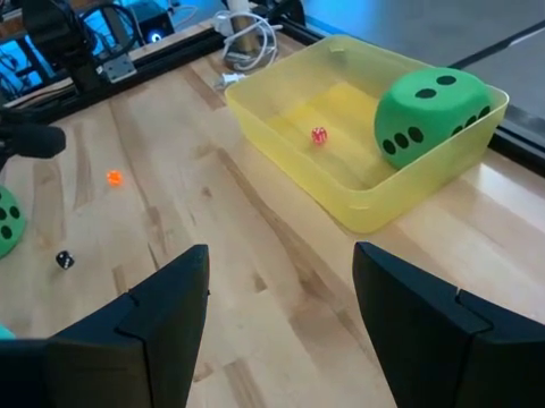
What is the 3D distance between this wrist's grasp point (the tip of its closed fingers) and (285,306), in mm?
216

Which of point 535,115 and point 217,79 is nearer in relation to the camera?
point 217,79

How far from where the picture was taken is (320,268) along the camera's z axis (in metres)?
0.333

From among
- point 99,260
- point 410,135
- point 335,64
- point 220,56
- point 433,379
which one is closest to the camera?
point 433,379

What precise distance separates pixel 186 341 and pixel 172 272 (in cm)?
1.6

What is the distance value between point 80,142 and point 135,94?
5.52 inches

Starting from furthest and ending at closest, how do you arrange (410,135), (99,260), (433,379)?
(99,260)
(410,135)
(433,379)

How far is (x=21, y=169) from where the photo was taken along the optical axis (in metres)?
0.560

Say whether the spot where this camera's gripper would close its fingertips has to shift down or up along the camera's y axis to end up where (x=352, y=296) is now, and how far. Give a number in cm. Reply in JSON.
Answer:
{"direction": "down", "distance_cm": 5.8}

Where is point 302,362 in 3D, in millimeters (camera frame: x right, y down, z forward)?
(22, 119, 279)

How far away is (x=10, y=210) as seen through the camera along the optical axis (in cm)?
41.8

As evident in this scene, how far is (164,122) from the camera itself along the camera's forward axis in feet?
1.852

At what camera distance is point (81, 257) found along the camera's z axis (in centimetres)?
39.9

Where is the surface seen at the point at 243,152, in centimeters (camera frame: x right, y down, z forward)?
(-3.7, -6.6, 47.3)

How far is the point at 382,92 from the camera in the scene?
48.0cm

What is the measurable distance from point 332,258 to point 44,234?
349 millimetres

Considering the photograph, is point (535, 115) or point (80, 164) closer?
point (80, 164)

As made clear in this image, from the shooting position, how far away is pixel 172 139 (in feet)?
1.726

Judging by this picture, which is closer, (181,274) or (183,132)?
(181,274)

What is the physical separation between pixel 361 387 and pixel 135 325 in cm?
24.1

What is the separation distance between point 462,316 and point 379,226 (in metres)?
0.288

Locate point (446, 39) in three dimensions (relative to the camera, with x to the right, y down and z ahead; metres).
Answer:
(1.065, -1.012, 2.298)

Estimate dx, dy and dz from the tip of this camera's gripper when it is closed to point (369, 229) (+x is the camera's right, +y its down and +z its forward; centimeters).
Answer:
(8.3, 0.5, 23.4)

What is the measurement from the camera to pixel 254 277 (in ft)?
1.114

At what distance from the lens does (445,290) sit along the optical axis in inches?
3.01

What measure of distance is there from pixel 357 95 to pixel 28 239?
0.460 meters

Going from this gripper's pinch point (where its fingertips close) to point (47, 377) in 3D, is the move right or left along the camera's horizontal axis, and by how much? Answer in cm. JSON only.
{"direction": "left", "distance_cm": 2.8}
